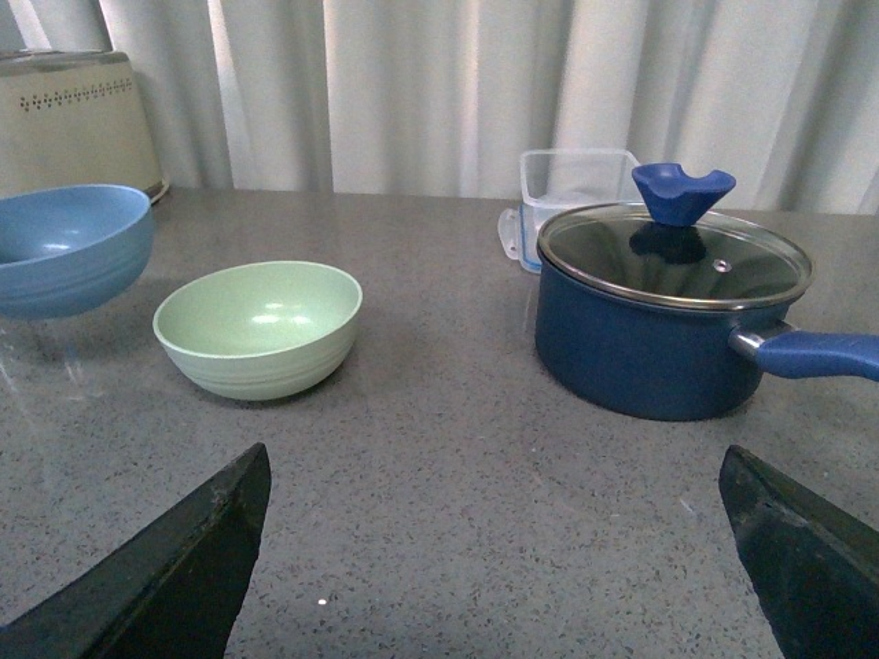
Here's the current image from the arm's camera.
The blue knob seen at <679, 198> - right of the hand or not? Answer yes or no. yes
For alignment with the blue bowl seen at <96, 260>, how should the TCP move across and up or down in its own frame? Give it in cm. 23.2 to the left, 6.4 down
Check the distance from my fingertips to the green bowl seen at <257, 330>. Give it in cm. 35.5
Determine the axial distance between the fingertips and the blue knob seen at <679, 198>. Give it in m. 0.251
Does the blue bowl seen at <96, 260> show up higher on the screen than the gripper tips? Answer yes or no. yes
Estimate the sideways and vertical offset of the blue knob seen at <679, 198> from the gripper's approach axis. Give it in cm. 13.5 to the right, 2.3 down
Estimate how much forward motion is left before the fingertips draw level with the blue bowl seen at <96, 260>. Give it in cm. 25.3
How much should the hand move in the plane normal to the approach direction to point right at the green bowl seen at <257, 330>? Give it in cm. 15.0 to the left, 13.8 down
